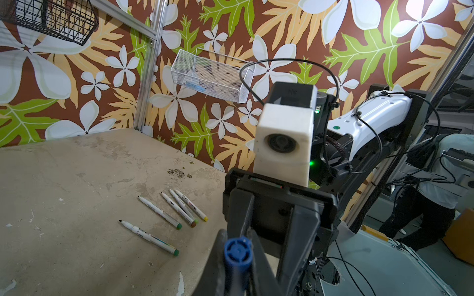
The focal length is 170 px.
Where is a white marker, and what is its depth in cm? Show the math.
Location: (139, 231)
Edge pixels: (119, 221), (178, 253)
Size in pixels = √((178 − 119)² + (253 − 221)²) = 67 px
Physical size ≈ 13.5 cm
Depth = focal length × physical size ÷ size in pixels = 170 × 13.5 ÷ 67 = 34.3 cm
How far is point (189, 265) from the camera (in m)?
0.312
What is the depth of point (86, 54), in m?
0.511
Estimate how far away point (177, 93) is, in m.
0.750
